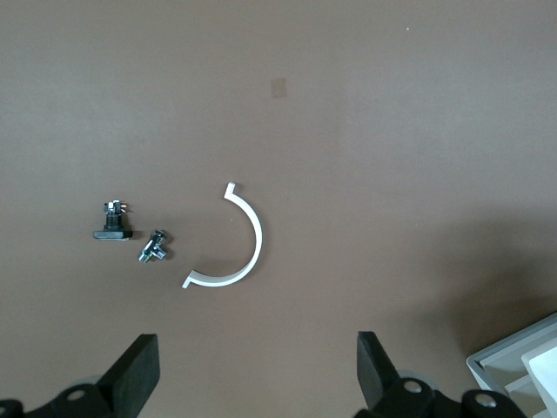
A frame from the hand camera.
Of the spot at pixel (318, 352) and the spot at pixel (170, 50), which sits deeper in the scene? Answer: the spot at pixel (318, 352)
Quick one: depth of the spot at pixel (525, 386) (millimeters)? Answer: around 499 millimeters
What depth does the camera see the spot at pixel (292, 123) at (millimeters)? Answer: around 534 millimeters
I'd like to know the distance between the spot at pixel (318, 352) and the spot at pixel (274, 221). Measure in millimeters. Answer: around 249 millimeters
